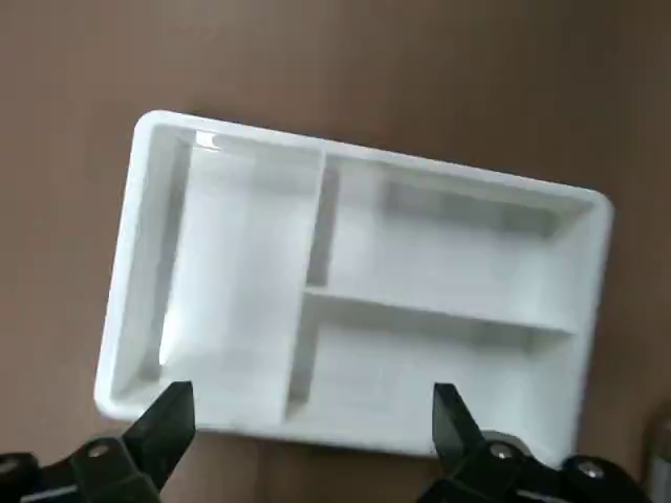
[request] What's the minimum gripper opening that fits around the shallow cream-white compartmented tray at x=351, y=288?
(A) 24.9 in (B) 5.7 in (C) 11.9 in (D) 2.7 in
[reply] (B)
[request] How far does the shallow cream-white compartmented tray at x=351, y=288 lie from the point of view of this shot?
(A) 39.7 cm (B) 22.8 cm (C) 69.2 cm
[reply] (B)
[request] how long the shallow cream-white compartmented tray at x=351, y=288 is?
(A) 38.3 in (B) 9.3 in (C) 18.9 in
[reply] (B)
